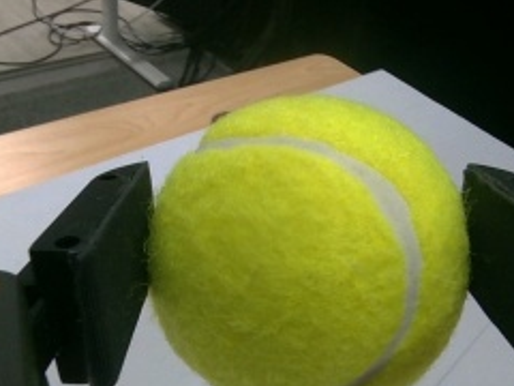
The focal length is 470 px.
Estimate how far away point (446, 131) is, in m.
0.550
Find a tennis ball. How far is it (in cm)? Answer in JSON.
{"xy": [309, 251], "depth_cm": 8.2}
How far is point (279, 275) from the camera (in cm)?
8.4
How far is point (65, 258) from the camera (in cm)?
7.4
